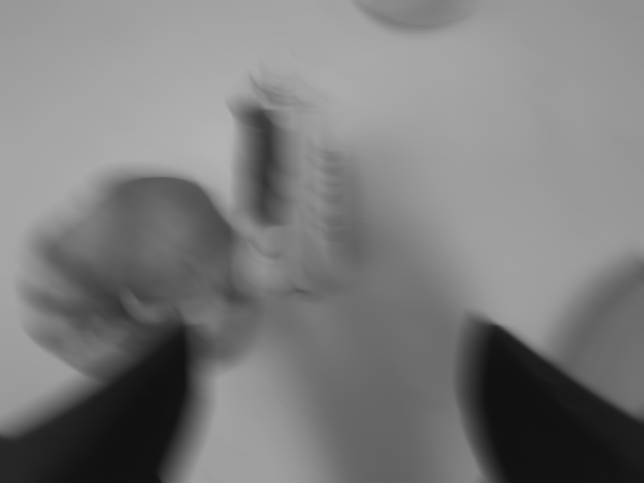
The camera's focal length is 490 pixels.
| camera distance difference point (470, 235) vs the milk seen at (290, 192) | 106 mm |
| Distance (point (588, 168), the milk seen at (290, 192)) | 191 mm |
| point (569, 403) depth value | 82 mm |
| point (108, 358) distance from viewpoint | 235 mm |
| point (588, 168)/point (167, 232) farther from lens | point (588, 168) |
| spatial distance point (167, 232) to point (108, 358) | 73 mm |
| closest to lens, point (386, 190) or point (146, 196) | point (146, 196) |
